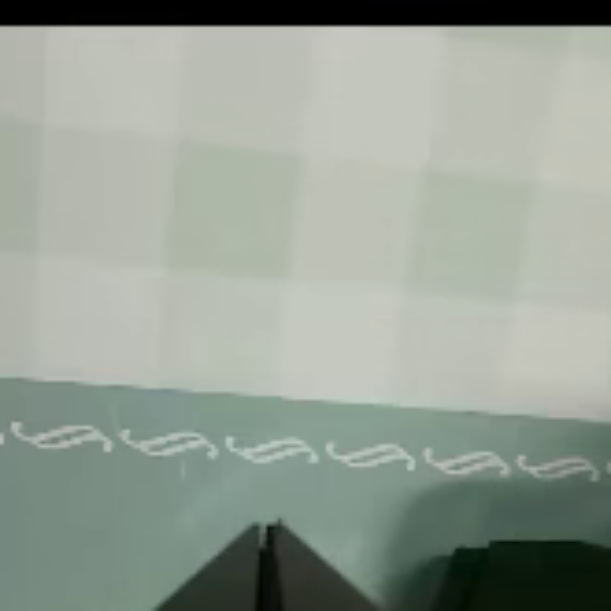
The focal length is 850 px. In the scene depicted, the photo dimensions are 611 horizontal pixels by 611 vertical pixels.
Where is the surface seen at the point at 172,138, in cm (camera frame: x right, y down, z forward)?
(-4.3, -5.4, 27.7)

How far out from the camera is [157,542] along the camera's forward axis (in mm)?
301

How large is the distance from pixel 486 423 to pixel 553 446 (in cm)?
2.8

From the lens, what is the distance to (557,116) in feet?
0.994

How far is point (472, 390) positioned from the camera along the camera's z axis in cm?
31.6

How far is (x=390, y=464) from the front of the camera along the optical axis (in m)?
0.313

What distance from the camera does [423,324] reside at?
0.307 meters

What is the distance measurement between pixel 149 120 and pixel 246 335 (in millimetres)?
78

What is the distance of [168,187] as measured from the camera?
0.280 metres

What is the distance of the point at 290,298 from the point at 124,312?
57 millimetres

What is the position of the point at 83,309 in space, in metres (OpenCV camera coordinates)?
(-0.074, 0.001, 0.281)

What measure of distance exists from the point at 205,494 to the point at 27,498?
63 millimetres

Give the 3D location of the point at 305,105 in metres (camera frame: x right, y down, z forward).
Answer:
(0.000, -0.065, 0.284)

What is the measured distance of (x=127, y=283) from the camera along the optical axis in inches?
11.12

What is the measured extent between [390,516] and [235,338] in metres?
0.092

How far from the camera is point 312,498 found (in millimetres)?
310

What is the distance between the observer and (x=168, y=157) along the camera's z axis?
0.278 meters

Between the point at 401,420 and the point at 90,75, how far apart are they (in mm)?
159
